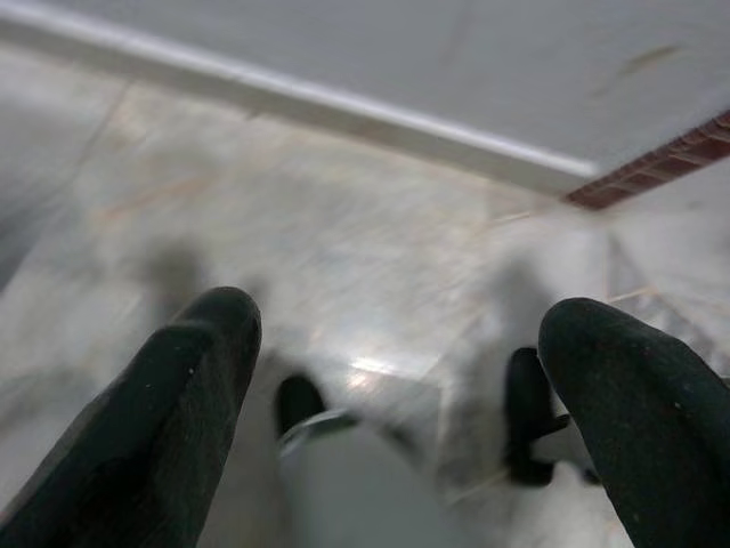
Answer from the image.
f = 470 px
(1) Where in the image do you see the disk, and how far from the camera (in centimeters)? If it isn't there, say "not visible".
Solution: not visible
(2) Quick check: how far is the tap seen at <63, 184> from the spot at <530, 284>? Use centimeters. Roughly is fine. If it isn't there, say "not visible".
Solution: not visible
(3) Can you see the marble floor? Yes or no?
Solution: yes
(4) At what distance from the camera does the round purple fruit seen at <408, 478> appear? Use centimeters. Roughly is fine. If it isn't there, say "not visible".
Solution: not visible
